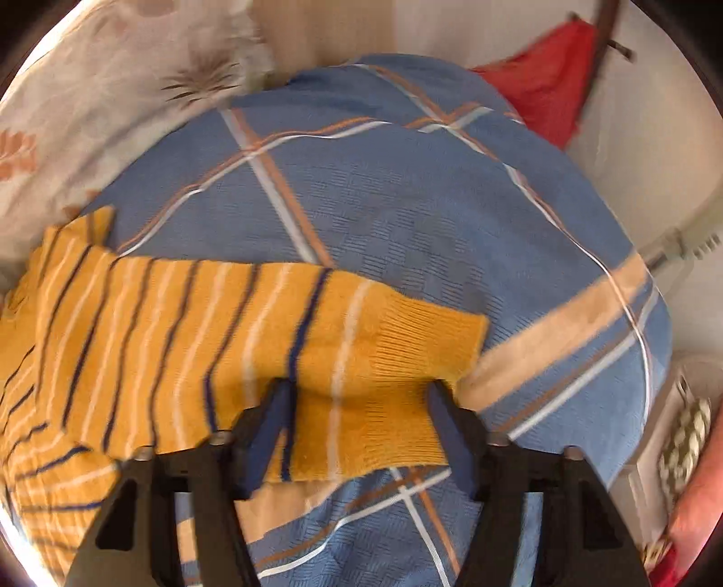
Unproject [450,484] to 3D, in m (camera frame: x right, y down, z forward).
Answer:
(0.044, 0.081, 0.107)

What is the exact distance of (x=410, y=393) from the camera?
11.6 centimetres

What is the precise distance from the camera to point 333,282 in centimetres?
12.9

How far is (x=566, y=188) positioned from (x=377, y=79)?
21.6cm

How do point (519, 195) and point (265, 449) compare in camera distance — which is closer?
point (265, 449)

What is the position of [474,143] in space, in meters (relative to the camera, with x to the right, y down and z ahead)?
(0.100, -0.139, 0.188)

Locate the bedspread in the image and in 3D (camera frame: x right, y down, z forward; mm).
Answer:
[429,203], at (45, -64, 155)

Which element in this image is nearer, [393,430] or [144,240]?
[393,430]

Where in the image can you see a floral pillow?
(104, 100)

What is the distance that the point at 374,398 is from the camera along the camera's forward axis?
0.116 metres

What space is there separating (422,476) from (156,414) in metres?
0.141

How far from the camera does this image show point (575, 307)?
0.431 feet

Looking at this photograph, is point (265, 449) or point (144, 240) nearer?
point (265, 449)

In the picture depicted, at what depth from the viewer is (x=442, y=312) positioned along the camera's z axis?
12.3 cm

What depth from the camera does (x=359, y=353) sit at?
4.61 inches

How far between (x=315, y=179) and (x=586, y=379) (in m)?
0.207

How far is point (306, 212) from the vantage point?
0.514 ft

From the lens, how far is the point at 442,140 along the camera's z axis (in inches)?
7.20

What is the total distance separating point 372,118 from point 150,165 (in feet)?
0.725

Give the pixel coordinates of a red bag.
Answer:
[542, 86]
